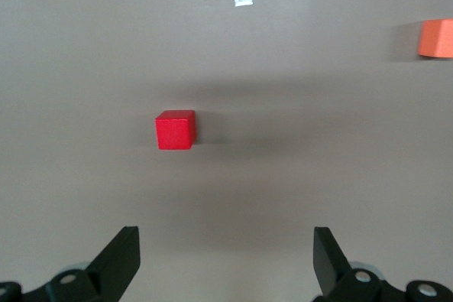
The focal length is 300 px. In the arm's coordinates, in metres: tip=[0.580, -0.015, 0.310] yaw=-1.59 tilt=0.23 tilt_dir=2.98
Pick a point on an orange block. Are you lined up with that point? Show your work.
Orange block: at (450, 38)
Where the gripper would land: (245, 99)
Gap right in the image ≈ 0.272 m
Gap up in the image ≈ 0.091 m
Image right, in the arm's axes = (cos(yaw), sin(yaw)) = (cos(-1.59), sin(-1.59)) = (-0.019, -1.000)
Image up, in the arm's axes = (-sin(yaw), cos(yaw)) = (1.000, -0.019)
Move = gap right * image right + gap up * image up = 0.272 * (-0.019, -1.000) + 0.091 * (1.000, -0.019) = (0.086, -0.274) m
New position = tip + move = (0.580, -0.015) + (0.086, -0.274) = (0.666, -0.289) m
Length of the move = sqrt(0.086^2 + (-0.274)^2) = 0.287 m
Lined up (within 0.02 m)? 0.287 >= 0.02, so no
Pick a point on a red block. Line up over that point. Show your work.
Red block: at (175, 125)
Where the gripper would land: (245, 99)
Gap right in the image ≈ -0.100 m
Gap up in the image ≈ -0.025 m
Image right, in the arm's axes = (cos(yaw), sin(yaw)) = (cos(-1.59), sin(-1.59)) = (-0.019, -1.000)
Image up, in the arm's axes = (-sin(yaw), cos(yaw)) = (1.000, -0.019)
Move = gap right * image right + gap up * image up = -0.100 * (-0.019, -1.000) + (-0.025) * (1.000, -0.019) = (-0.023, 0.100) m
New position = tip + move = (0.580, -0.015) + (-0.023, 0.100) = (0.557, 0.085) m
Length of the move = sqrt((-0.023)^2 + 0.100^2) = 0.103 m
Lined up before the move (within 0.02 m)? 0.103 >= 0.02, so no
